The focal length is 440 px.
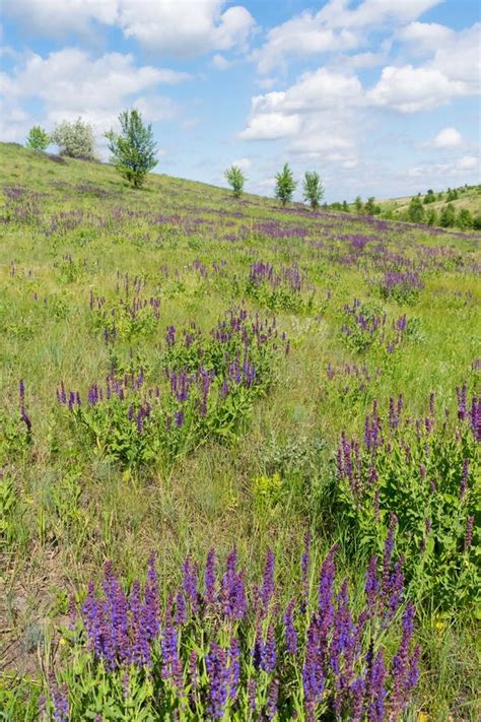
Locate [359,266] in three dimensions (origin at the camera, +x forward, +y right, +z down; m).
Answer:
(13.74, 3.72, -2.95)

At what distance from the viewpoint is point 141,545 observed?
2.76m

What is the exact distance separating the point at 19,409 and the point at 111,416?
84 centimetres

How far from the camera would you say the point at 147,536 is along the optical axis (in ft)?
9.32

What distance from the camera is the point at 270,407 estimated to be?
4.48 m

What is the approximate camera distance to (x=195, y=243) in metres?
13.5

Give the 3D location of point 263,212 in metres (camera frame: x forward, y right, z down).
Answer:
(34.19, 1.77, -11.50)

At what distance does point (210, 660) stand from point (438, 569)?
1335 mm

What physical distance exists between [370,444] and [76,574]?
6.85 ft

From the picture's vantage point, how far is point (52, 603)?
93.8 inches

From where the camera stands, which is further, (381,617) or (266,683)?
(381,617)

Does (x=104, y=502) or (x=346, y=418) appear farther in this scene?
(x=346, y=418)

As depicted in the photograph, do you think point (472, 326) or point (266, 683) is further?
point (472, 326)

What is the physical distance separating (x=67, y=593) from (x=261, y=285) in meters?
7.16

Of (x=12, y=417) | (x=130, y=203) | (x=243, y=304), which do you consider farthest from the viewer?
(x=130, y=203)

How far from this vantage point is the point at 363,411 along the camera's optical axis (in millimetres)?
4414

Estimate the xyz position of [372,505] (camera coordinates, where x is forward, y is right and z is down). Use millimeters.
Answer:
(2709, 815, 886)

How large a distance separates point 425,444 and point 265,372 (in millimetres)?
2084

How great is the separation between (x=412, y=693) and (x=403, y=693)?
43 centimetres

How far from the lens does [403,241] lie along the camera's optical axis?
74.7 ft

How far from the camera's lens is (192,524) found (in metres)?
2.86

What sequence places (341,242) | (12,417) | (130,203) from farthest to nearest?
(130,203) → (341,242) → (12,417)

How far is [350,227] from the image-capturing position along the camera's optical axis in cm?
2820
